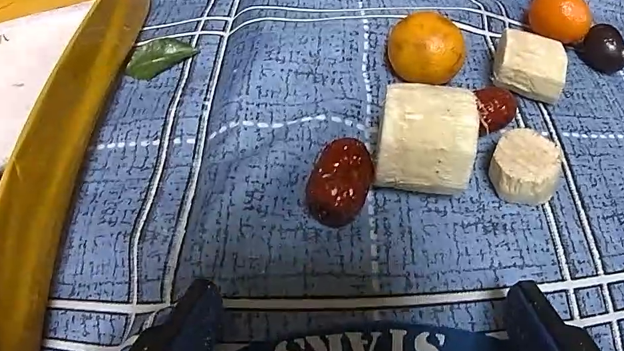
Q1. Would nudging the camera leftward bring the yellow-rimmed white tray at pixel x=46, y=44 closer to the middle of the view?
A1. yes

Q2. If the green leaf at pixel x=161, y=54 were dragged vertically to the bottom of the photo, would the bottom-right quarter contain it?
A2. no

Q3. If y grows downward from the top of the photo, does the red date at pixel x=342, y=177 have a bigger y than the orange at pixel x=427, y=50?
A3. yes

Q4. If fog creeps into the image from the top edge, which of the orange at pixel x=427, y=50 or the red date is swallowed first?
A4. the orange

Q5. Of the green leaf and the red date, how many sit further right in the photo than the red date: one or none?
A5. none

